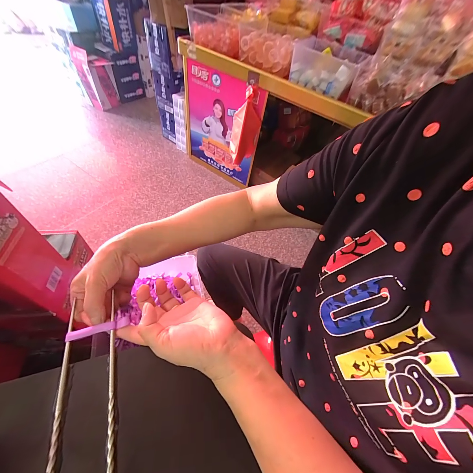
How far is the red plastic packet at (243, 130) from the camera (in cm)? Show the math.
Endpoints: (251, 85), (239, 165)
True span ≈ 46.7 cm
Apparent span = √((251 − 239)² + (165 − 85)²) = 81 px
Focal length ≈ 210 px
Depth = focal length × true span / apparent span = 210 × 46.7 / 81 = 121.1 cm
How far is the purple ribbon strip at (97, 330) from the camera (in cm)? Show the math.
Endpoints: (65, 338), (129, 320)
True span ≈ 8.2 cm
Apparent span = √((129 − 65)² + (338 − 320)²) = 66 px
Depth = focal length × true span / apparent span = 210 × 8.2 / 66 = 26.1 cm
